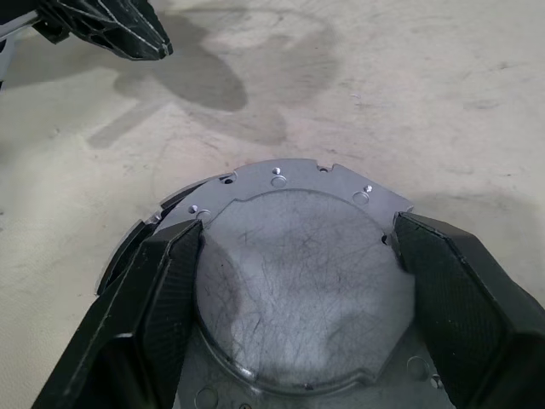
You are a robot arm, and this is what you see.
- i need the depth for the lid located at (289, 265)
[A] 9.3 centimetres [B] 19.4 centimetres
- A
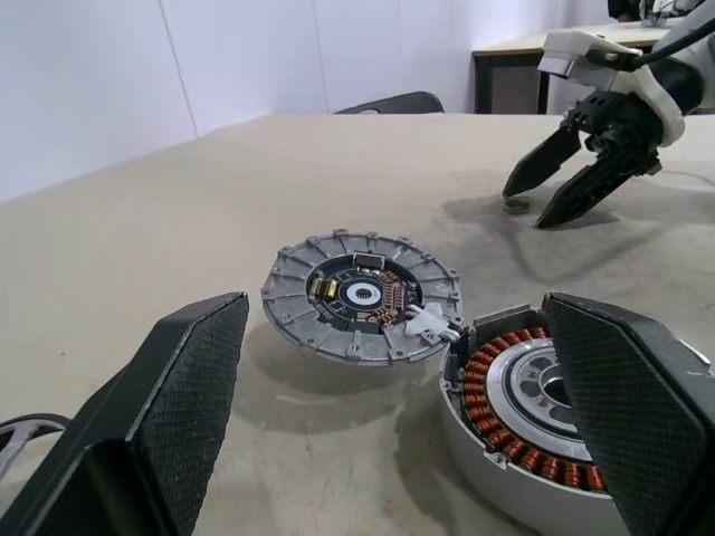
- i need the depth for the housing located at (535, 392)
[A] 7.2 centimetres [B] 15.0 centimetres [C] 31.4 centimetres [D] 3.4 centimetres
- B
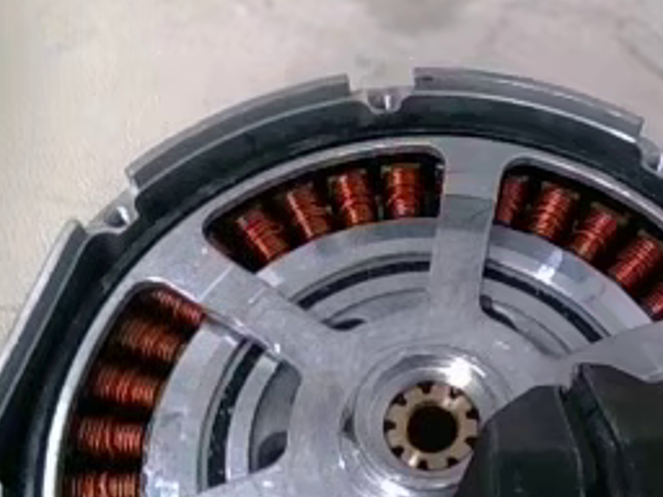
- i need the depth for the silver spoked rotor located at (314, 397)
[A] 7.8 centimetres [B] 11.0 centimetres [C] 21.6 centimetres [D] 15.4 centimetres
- B
